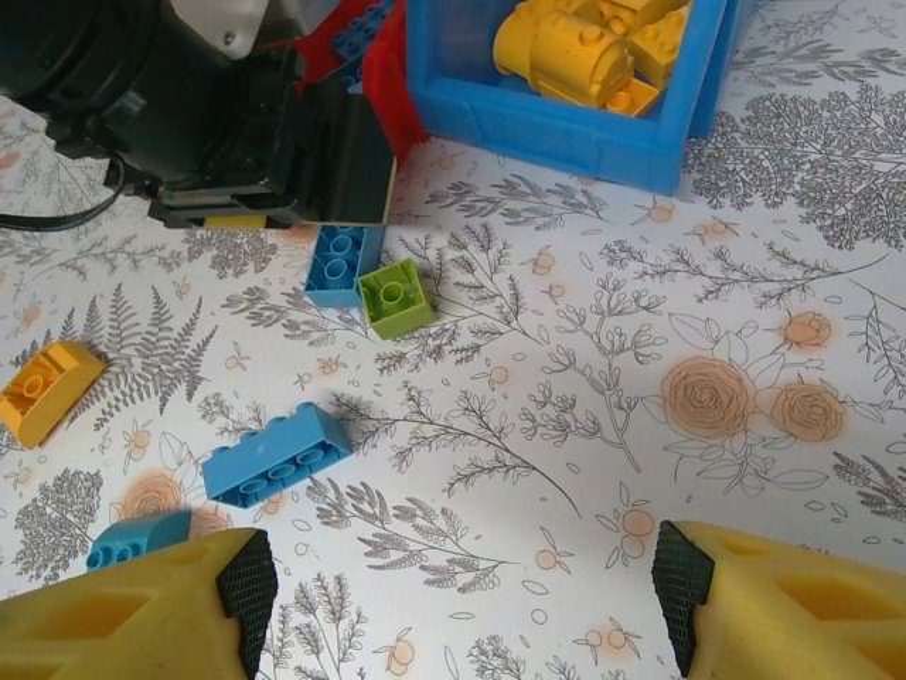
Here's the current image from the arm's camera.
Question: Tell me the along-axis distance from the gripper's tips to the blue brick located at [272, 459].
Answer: 5.5 in.

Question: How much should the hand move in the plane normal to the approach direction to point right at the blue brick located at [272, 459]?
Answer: 3.4 in left; 3.4 in down.

